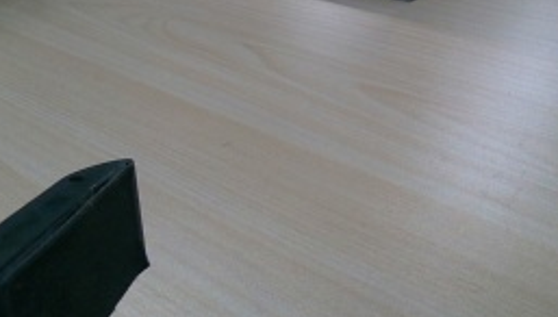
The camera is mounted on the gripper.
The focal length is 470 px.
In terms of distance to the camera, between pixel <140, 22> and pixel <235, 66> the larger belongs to pixel <140, 22>.
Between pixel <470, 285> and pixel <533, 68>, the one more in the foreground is pixel <470, 285>.
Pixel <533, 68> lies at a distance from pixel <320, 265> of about 194mm.
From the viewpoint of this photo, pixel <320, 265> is 166mm away.
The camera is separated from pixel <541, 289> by 152mm.
